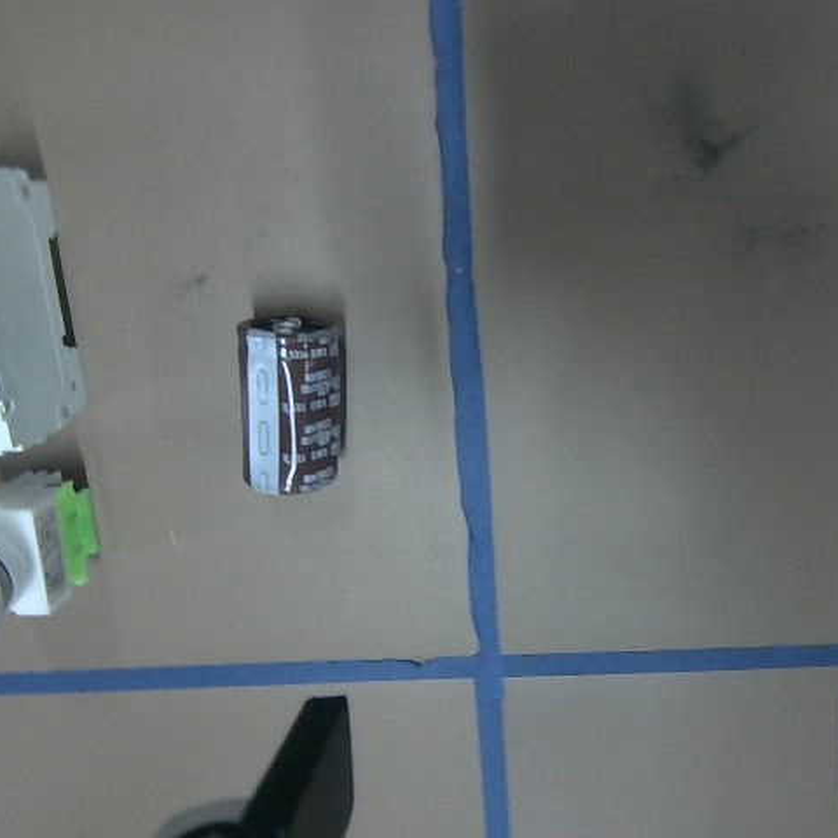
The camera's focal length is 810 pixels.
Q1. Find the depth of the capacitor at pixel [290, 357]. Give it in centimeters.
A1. Close to 23.9 centimeters.

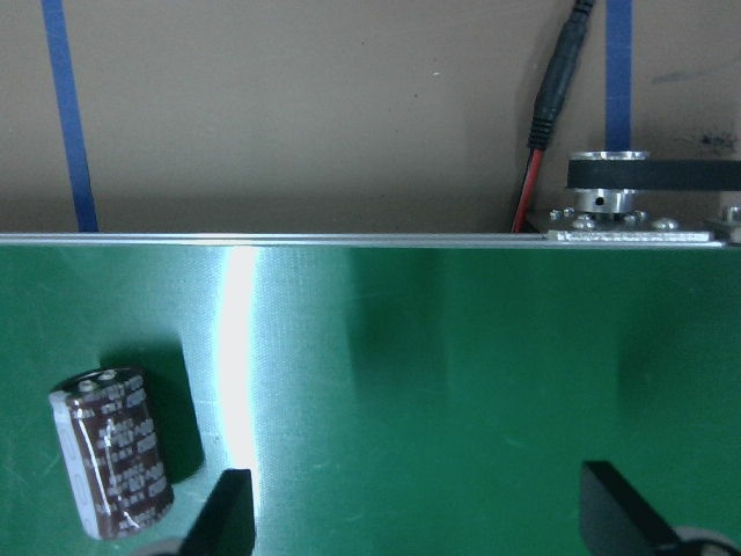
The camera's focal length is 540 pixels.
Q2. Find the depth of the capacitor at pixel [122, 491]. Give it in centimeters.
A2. Close to 18.3 centimeters.

